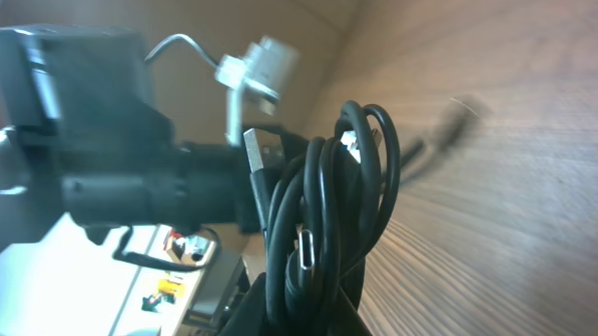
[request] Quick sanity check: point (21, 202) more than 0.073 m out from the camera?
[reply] yes
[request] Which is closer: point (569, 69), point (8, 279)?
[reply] Closer: point (569, 69)
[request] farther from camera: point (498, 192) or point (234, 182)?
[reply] That would be point (498, 192).
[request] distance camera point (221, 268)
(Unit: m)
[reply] Looks like 2.131 m.
